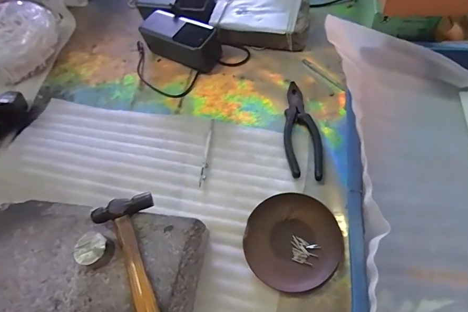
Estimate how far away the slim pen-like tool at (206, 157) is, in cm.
47.0
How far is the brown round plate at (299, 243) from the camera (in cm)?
39.6
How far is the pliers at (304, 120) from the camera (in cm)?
46.9
